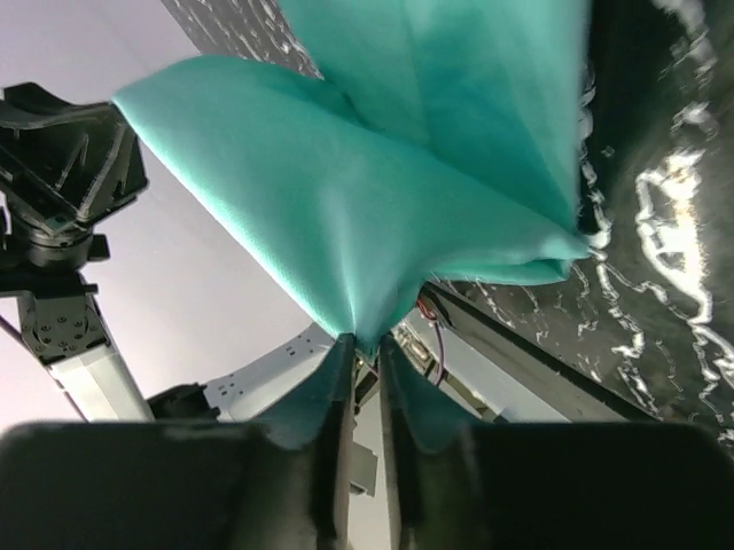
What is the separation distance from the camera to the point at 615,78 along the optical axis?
14.5 cm

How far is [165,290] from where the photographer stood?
33.52 inches

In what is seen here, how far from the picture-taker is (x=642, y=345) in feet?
0.854

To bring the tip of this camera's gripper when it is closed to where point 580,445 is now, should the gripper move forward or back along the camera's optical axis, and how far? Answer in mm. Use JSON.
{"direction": "back", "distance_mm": 116}

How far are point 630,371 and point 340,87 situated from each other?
0.856 ft

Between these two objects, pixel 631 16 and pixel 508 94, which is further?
pixel 508 94

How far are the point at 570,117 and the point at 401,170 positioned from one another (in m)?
0.062

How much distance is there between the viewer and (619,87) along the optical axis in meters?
0.146

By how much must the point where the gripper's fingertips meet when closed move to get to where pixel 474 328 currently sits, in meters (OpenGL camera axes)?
(0.134, -0.043, -0.430)

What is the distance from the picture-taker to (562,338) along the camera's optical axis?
35.8 cm

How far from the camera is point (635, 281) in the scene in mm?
220

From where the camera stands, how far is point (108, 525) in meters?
0.030

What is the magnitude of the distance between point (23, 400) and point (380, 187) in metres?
0.834

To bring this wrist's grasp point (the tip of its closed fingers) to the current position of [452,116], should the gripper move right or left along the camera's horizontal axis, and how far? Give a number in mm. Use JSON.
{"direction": "right", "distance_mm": 38}

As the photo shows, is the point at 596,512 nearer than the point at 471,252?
Yes

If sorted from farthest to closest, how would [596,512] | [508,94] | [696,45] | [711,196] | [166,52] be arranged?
[166,52], [508,94], [711,196], [696,45], [596,512]

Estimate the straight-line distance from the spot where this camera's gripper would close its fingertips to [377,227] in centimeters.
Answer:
3.9

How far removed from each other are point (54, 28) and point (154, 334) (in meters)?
0.525

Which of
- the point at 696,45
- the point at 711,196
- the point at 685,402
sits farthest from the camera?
the point at 685,402

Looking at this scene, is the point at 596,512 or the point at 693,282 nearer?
the point at 596,512

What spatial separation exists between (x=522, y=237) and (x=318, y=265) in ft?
0.257

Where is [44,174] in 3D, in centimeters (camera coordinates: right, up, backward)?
(-21.8, 7.0, -29.5)

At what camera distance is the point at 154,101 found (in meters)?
0.183

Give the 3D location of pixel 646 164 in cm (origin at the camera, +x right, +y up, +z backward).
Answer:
(9.9, 4.2, -16.1)

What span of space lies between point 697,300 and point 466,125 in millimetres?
126

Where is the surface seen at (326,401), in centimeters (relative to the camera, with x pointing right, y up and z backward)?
(-0.9, -2.3, -8.7)

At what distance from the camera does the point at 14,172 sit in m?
0.293
